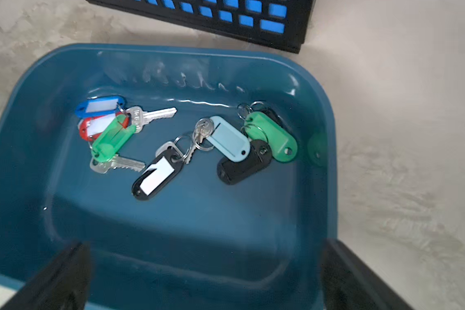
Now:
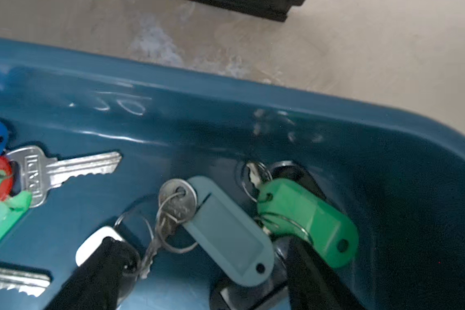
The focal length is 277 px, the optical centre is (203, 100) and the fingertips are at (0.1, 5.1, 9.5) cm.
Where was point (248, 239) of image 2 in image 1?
[238, 140]
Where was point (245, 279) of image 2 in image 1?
[235, 158]
